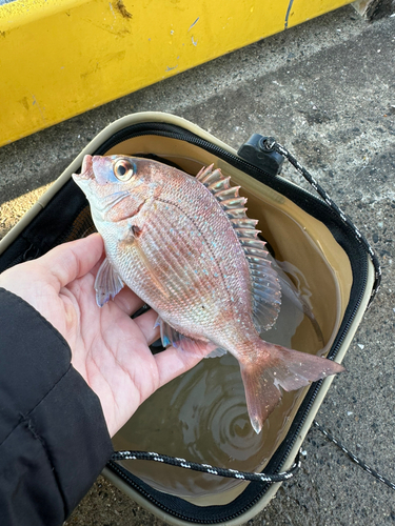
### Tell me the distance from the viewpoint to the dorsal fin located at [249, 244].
Approximately 30.2 cm.

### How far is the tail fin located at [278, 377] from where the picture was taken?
Approximately 28.6 cm.

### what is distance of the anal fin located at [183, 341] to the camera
Approximately 31.7 cm.

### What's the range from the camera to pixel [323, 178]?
Approximately 42.9 cm.

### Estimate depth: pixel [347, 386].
Approximately 37.9 cm.

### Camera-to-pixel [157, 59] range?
Approximately 40.9 cm.

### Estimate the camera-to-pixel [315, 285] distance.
Approximately 34.4 cm.

